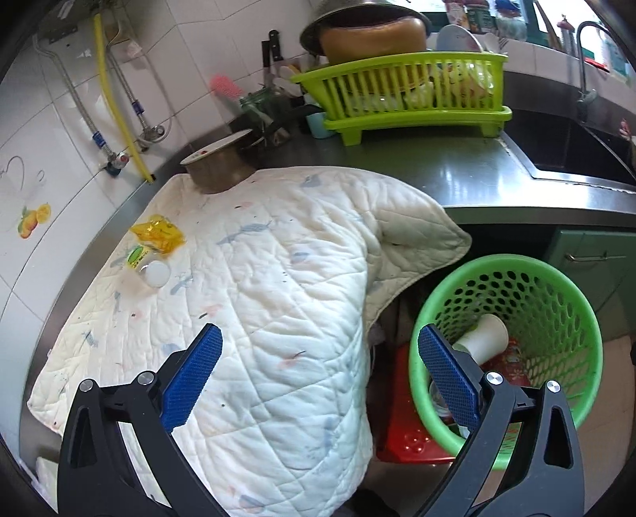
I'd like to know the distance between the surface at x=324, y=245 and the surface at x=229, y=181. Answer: about 32.7 cm
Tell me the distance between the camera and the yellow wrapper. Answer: about 34.5 cm
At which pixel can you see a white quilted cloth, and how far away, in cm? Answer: x=270, y=286, 26.2 cm
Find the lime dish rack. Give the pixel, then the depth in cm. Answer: x=402, y=94, 36.7 cm
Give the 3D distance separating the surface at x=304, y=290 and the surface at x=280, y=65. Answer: about 72.7 cm
